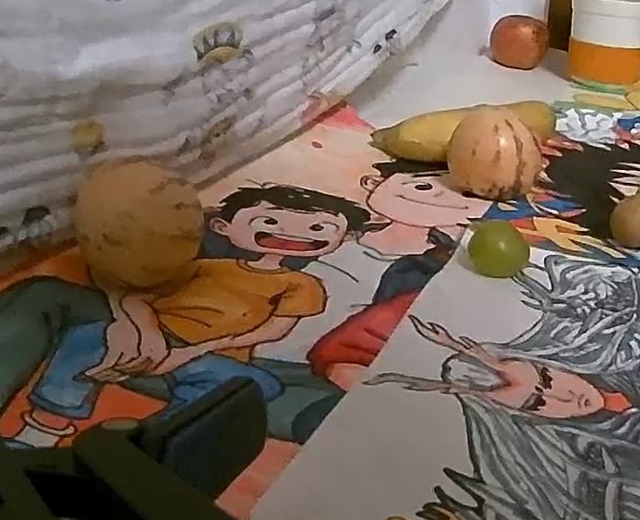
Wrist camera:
> I want to know how far the spot at (260, 296) is from the spot at (574, 135). (in cm)
Estimated: 32.3 cm.
> I want to know how far the spot at (8, 136) is from the spot at (524, 347). (in cm)
Estimated: 20.2 cm.
> I want to know how far the spot at (382, 183) is from the spot at (487, 503). (in cm)
Estimated: 25.2 cm.
